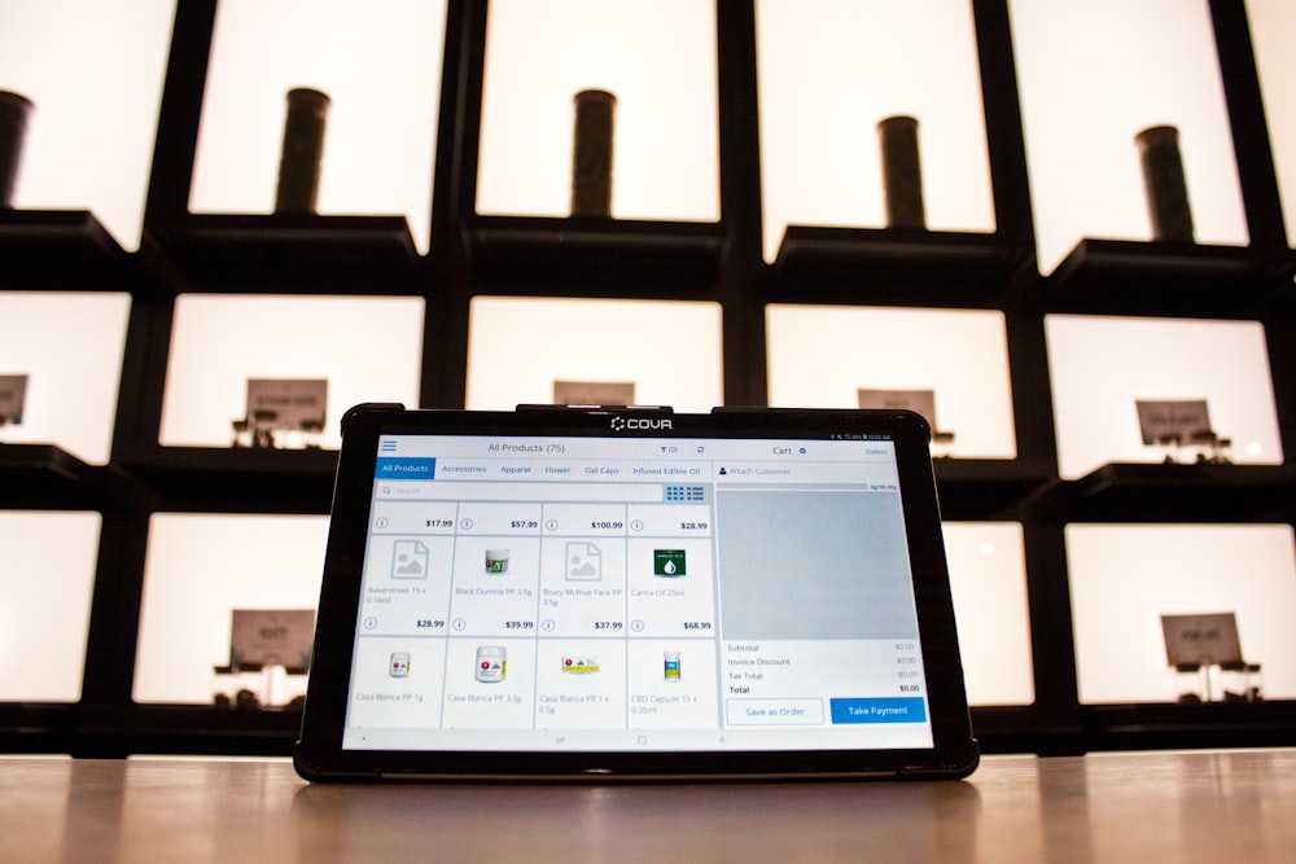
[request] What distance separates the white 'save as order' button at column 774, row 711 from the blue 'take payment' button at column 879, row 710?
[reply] 4.1 centimetres
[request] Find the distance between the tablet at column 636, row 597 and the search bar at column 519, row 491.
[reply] 6.9 centimetres
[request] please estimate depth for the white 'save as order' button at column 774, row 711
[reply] 42.4 centimetres
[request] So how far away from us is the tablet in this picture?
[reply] 44.6 centimetres
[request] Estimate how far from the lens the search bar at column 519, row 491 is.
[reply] 46.7 centimetres
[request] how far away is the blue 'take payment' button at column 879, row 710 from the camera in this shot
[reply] 42.8 centimetres
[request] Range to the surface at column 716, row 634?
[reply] 43.8 centimetres
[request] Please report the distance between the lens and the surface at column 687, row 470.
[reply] 47.3 centimetres
